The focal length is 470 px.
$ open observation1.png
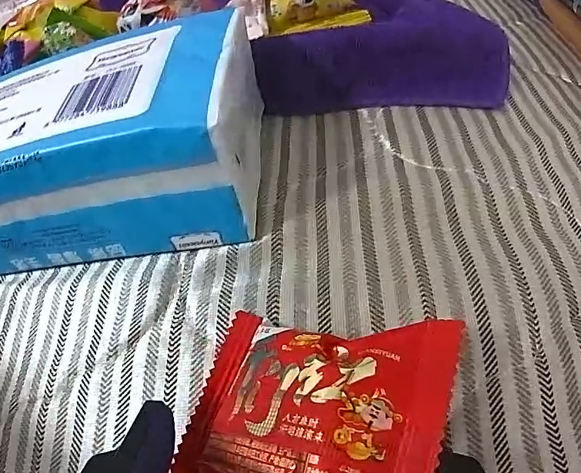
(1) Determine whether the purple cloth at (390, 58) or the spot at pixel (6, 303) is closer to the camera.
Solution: the spot at pixel (6, 303)
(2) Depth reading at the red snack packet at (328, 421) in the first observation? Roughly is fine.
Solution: 9 centimetres
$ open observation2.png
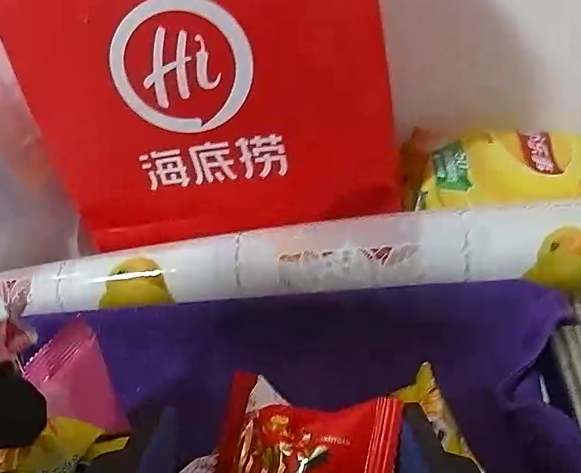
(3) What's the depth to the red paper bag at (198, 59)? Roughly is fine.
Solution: 24 centimetres
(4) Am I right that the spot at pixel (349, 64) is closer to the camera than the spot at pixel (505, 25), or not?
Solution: yes
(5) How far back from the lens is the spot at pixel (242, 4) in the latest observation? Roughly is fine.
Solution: 23 centimetres
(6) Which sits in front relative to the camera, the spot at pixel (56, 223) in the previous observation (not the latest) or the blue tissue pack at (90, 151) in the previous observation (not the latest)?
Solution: the blue tissue pack at (90, 151) in the previous observation (not the latest)
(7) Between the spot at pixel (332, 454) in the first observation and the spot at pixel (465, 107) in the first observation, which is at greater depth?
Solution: the spot at pixel (465, 107) in the first observation
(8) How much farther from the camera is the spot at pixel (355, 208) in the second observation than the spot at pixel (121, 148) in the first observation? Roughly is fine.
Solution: 15 centimetres
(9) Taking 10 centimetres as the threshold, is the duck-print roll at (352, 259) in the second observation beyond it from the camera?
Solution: yes
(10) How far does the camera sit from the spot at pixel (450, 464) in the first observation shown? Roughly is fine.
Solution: 8 centimetres
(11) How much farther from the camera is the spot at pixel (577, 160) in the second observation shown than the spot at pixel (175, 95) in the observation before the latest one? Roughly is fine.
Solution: 16 centimetres
